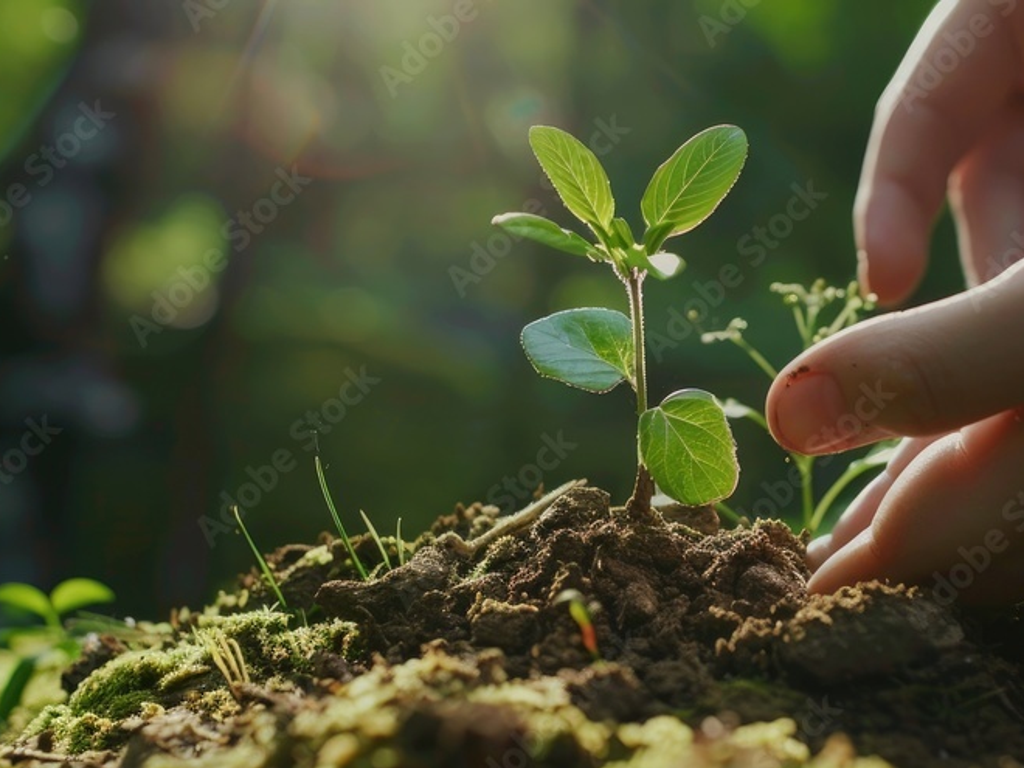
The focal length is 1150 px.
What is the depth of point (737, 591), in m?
0.202
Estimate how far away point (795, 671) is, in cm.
17.3
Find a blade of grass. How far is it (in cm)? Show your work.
Location: (339, 520)
Opposite edges: (317, 455), (366, 581)
Size in the image = √((366 − 317)² + (581 − 455)²) = 135 px
Real size ≈ 2.6 cm
Depth = focal length × real size ÷ size in the image = 1150 × 2.6 ÷ 135 = 22.1 cm
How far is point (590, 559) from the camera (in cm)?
20.7
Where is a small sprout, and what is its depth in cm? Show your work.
Location: (615, 335)
Opposite edges: (577, 140), (649, 515)
Size in the image = √((649 − 577)² + (515 − 140)²) = 382 px
Real size ≈ 6.9 cm
Depth = focal length × real size ÷ size in the image = 1150 × 6.9 ÷ 382 = 20.8 cm
